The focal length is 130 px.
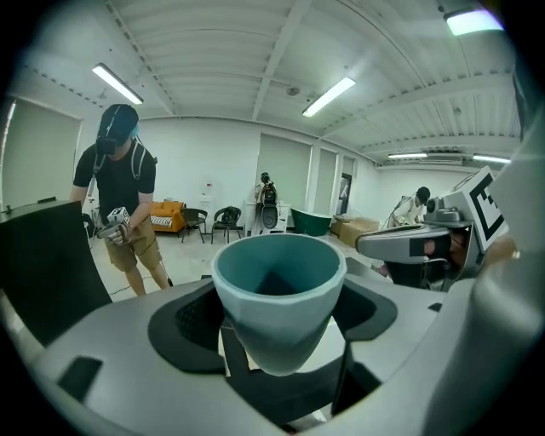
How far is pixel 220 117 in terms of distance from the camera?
2363 millimetres

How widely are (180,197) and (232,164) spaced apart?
4.468 ft

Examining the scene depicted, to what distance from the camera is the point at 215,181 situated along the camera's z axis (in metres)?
2.635

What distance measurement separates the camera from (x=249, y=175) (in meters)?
2.854

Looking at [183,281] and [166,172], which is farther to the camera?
[166,172]

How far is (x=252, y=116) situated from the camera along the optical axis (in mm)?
2277

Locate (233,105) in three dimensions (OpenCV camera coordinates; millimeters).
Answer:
(-825, -2289, 2104)

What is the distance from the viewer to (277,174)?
3146 millimetres

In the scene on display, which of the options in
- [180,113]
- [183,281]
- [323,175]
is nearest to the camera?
[183,281]

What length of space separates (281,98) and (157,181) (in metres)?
3.074

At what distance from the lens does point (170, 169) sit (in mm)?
2268

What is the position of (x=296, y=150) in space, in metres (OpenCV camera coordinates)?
(0.612, -1.738, 3.164)

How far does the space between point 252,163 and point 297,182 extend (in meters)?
1.292

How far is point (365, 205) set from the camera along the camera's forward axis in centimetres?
410.3

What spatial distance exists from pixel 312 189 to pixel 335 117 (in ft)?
6.090

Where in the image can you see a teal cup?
(277, 293)

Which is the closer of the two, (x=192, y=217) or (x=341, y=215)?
(x=192, y=217)

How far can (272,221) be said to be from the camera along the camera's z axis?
2255 millimetres
